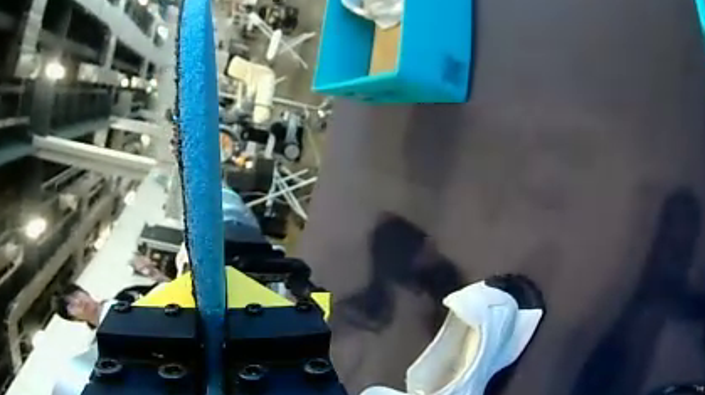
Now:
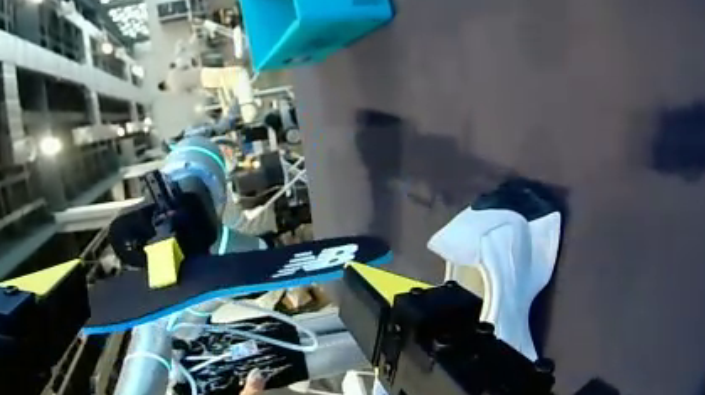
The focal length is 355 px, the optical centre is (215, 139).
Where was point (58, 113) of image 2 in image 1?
[73, 43]
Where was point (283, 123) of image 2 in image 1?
[287, 136]
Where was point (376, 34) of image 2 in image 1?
[442, 106]
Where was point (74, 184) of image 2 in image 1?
[63, 115]
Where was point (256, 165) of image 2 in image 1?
[248, 165]
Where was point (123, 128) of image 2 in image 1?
[128, 80]
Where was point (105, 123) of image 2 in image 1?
[113, 69]
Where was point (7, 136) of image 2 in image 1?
[17, 47]
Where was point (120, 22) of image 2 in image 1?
out of view
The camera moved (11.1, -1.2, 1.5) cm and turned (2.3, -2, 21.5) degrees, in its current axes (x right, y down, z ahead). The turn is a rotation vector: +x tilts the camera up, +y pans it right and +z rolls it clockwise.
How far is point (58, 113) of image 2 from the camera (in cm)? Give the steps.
In image 1: (73, 43)
Lens distortion: too large to triangulate
Depth by eye: about 685.6 cm
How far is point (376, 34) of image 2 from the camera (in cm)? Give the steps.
In image 1: (442, 106)
Lens distortion: too large to triangulate
Depth by eye: about 48.0 cm
